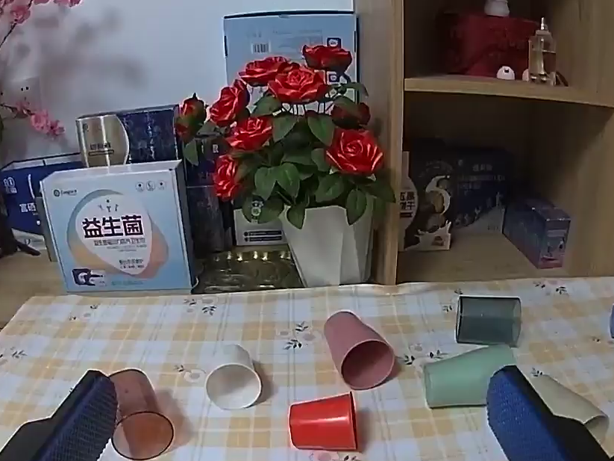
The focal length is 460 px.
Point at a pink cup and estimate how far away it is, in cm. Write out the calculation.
Position in the image: (366, 362)
Endpoints: (340, 311), (378, 385)
Size in pixels = √((378 - 340)² + (385 - 311)²) = 83 px
Actual size ≈ 11.3 cm
Depth = focal length · actual size / size in pixels = 460 · 11.3 / 83 = 62.6 cm
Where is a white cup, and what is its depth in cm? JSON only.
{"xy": [233, 382], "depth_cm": 52.9}
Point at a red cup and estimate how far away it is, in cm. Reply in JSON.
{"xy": [321, 426], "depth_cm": 44.4}
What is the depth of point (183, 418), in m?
0.514
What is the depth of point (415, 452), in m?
0.455
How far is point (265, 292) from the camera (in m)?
0.789
